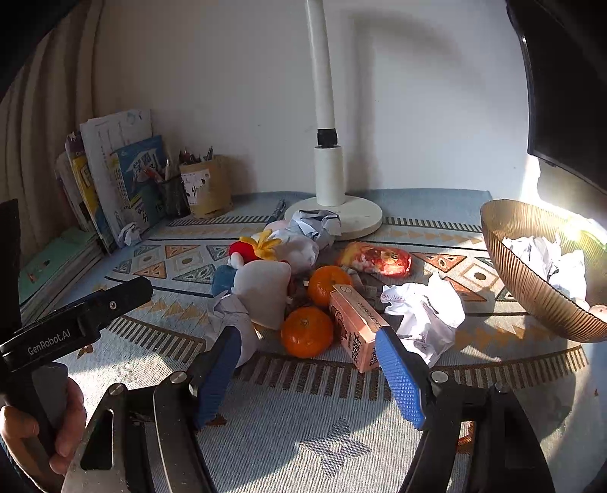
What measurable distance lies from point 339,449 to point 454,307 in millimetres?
119

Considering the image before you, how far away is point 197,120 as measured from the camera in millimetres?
405

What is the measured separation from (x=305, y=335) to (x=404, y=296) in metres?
0.08

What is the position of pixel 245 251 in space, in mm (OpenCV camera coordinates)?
(-58, -17, 219)

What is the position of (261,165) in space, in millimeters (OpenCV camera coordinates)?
(-95, -217, 452)

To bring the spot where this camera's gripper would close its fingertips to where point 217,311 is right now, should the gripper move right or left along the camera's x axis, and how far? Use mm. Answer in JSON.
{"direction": "left", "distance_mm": 65}

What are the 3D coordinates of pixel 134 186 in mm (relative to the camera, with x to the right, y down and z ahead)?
(-383, -185, 392)

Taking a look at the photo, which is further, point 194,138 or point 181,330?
point 194,138

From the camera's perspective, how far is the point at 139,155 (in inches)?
14.99

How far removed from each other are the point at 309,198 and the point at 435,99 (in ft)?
1.03

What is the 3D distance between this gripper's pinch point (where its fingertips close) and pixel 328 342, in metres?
0.05

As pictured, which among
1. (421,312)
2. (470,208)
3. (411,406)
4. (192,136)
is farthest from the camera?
(192,136)

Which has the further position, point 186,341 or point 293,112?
point 293,112

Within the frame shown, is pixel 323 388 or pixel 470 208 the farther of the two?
pixel 470 208

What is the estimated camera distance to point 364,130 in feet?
1.20

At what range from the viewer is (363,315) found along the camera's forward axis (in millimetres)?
149

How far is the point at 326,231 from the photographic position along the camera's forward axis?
26.6 cm

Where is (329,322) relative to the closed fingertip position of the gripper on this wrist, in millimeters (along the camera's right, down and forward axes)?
(17, 4, 44)

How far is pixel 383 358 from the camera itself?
9.8 centimetres

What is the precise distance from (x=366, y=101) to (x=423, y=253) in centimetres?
28.9

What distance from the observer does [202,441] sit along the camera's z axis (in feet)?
0.39

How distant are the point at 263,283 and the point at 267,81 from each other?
1.321 feet

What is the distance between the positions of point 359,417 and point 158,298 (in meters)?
0.26

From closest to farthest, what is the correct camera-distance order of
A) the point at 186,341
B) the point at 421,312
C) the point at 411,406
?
the point at 411,406 → the point at 421,312 → the point at 186,341

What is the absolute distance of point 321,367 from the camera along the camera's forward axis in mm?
169

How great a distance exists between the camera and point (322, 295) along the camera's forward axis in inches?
7.50

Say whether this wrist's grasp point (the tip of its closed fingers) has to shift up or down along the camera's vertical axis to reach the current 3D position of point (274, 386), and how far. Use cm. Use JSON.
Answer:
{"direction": "down", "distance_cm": 5.1}
